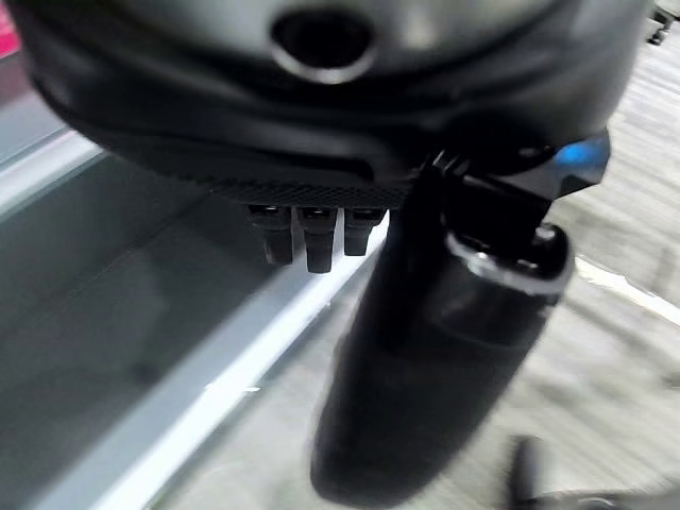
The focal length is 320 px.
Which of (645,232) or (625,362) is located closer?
(625,362)

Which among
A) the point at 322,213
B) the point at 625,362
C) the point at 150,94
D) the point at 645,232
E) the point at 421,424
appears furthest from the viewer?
the point at 645,232

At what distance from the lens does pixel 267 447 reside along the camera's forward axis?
0.537 m

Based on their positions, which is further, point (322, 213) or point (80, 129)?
point (322, 213)

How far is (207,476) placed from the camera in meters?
0.509

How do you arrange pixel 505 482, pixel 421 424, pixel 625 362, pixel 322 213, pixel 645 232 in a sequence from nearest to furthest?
pixel 421 424 → pixel 322 213 → pixel 505 482 → pixel 625 362 → pixel 645 232

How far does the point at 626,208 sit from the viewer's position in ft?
3.053

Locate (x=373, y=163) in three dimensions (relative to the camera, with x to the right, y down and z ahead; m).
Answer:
(0.004, -0.019, 0.059)

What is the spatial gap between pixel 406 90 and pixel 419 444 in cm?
7.5

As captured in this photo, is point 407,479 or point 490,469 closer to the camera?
point 407,479

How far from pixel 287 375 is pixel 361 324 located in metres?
0.583

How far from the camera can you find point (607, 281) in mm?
772

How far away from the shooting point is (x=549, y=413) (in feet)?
1.940

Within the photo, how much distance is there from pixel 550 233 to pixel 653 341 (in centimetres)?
87.0

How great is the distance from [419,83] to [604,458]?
29.18 inches

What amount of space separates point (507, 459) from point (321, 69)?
0.666 meters

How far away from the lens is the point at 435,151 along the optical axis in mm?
57

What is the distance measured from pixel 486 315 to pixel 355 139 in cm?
3.7

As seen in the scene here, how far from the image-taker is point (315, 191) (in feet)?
0.239

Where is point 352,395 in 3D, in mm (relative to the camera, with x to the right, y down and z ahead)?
(0, 31, 77)

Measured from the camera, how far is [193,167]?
61 millimetres

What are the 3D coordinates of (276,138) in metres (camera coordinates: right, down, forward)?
(-0.013, -0.021, 0.053)

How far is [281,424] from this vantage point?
0.558 m
